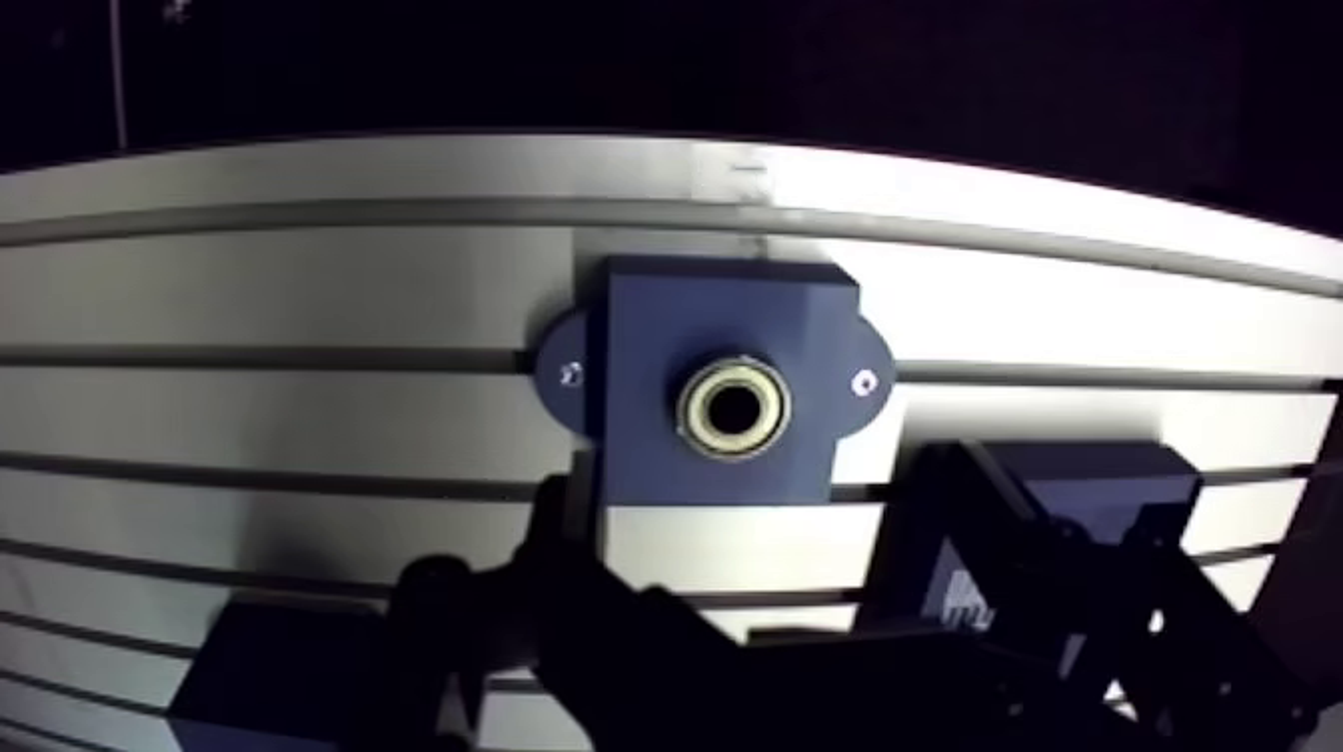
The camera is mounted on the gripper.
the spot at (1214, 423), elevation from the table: 0.0 cm
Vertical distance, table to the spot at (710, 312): 2.5 cm
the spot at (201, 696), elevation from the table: 5.7 cm
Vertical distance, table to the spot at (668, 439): 2.6 cm
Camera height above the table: 23.4 cm
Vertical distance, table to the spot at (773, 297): 2.4 cm
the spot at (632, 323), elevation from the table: 2.5 cm
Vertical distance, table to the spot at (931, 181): 0.0 cm
